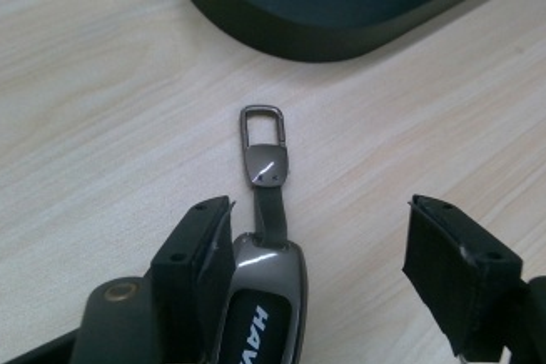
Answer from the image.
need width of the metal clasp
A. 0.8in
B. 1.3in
A.
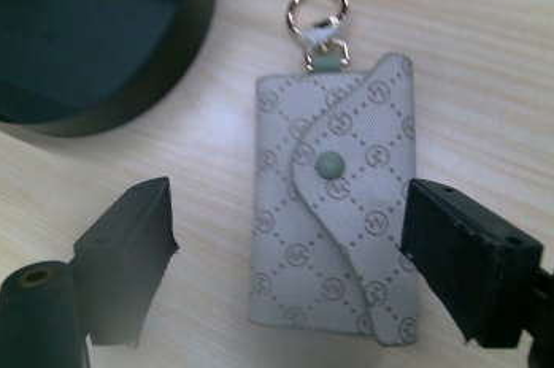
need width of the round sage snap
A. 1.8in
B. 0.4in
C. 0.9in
B.
